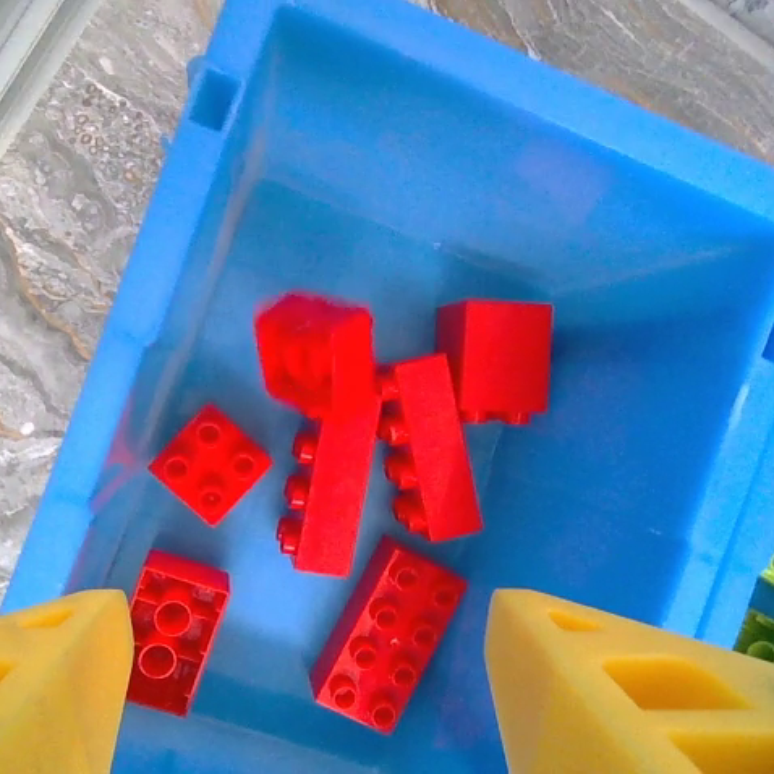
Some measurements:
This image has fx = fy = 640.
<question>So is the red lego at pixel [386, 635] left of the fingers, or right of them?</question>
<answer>To reach the red lego at pixel [386, 635], the hand has to go right.</answer>
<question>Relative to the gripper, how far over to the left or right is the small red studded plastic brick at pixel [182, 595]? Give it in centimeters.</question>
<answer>The lateral move that lines the hand up with the small red studded plastic brick at pixel [182, 595] is 4.3 cm to the left.</answer>
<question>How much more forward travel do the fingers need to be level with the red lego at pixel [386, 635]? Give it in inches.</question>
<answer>The approach depth from the fingertips to the red lego at pixel [386, 635] is about 4.0 in.</answer>
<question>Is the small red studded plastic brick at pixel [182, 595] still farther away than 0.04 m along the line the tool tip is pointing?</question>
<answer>yep</answer>
